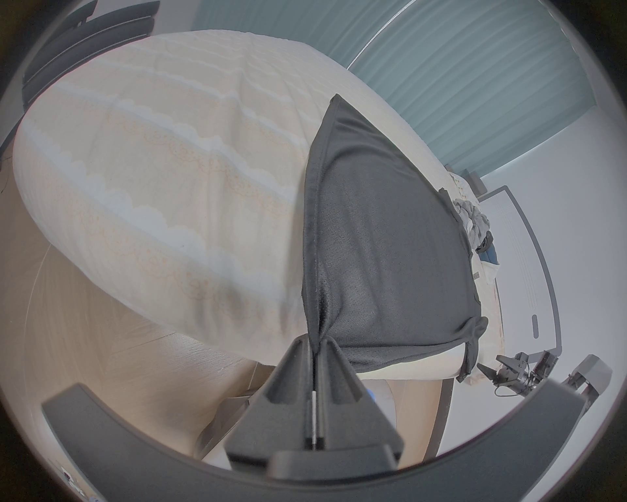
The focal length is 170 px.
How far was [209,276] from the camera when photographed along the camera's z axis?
90 mm

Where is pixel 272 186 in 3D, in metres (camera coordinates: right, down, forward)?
(-0.032, -0.052, 0.131)

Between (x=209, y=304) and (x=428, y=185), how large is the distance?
496 millimetres

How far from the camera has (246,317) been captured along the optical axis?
0.10 m

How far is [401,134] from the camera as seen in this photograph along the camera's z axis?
20.51 inches

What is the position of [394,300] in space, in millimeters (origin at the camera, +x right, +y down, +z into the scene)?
(89, 53, 167)

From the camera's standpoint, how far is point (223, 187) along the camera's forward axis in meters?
0.11

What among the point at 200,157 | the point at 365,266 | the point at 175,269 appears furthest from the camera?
the point at 365,266

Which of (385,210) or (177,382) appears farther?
(177,382)

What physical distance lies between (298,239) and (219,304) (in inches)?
2.79

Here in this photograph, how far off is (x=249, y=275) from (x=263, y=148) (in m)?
0.12

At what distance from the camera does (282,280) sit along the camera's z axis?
0.11 metres

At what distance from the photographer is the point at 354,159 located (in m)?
0.21

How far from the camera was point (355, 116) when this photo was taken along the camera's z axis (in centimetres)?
28.1

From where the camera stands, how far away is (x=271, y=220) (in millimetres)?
121

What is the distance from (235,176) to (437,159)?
147.8 cm

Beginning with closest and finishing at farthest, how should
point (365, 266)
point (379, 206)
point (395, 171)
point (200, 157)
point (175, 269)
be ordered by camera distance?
point (175, 269) → point (200, 157) → point (365, 266) → point (379, 206) → point (395, 171)

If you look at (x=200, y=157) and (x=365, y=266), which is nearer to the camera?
(x=200, y=157)

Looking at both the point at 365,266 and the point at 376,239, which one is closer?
the point at 365,266

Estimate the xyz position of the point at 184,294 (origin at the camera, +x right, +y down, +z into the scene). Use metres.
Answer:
(-0.073, 0.025, 0.083)

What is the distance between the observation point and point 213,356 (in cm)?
38.6

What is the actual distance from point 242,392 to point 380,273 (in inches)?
20.55
